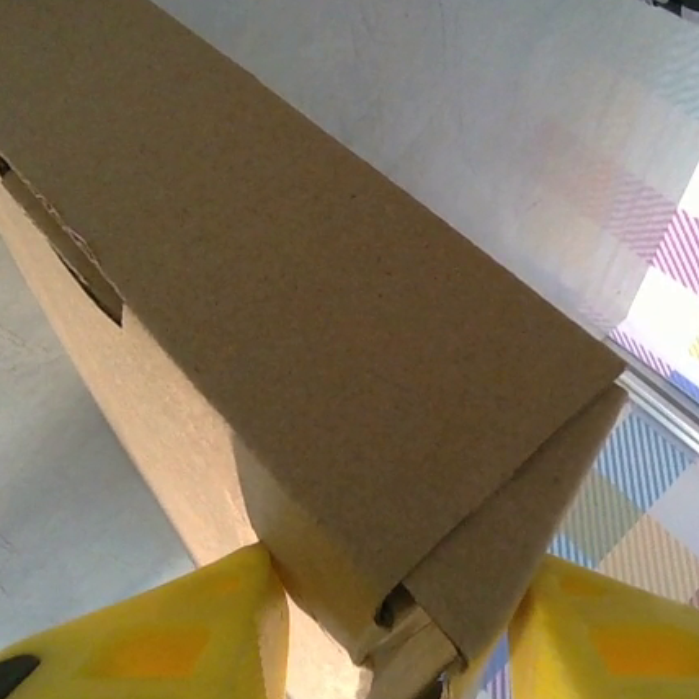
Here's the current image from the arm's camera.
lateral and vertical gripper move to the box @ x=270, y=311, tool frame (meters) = 0.017 to the left / 0.039 up
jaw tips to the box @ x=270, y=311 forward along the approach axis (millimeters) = 11
